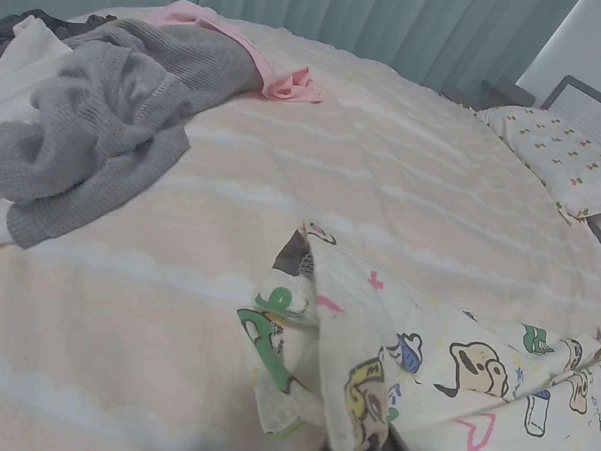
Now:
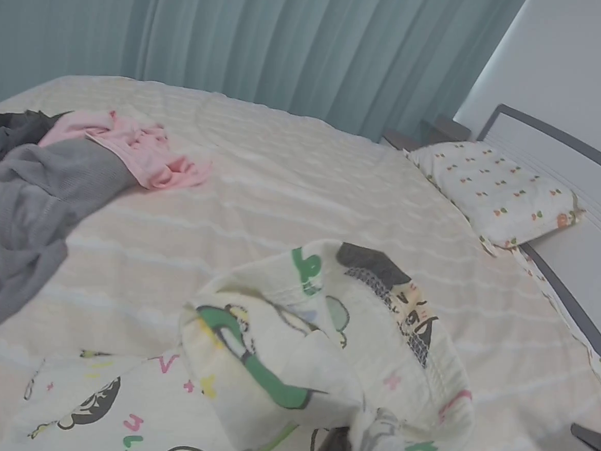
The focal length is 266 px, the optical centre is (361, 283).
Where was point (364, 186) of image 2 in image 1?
[459, 136]
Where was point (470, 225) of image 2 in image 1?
[547, 190]
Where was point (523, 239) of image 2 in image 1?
[593, 212]
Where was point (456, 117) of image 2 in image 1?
[519, 82]
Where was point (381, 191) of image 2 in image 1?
[474, 143]
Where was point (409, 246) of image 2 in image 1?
[516, 199]
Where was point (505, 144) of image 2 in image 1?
[572, 116]
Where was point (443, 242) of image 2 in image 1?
[535, 201]
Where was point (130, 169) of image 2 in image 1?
[257, 65]
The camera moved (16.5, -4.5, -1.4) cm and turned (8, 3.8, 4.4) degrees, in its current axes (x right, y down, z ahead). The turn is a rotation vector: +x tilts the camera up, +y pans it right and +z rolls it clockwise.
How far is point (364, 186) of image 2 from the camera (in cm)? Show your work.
Same point in image 1: (459, 136)
Lens distortion: too large to triangulate
Depth by eye: about 64.5 cm
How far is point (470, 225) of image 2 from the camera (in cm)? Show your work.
Same point in image 1: (547, 190)
Lens distortion: too large to triangulate
Depth by eye: about 77.9 cm
